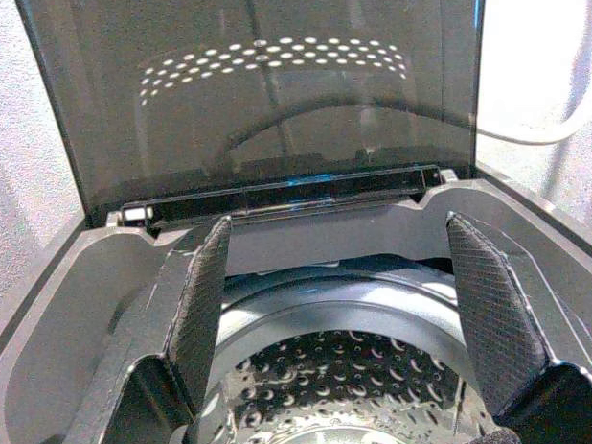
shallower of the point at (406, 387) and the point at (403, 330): the point at (403, 330)
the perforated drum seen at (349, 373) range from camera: 24.4 inches
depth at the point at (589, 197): 27.0 inches
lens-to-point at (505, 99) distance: 23.2 inches
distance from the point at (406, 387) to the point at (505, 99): 18.6 inches
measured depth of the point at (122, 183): 15.9 inches
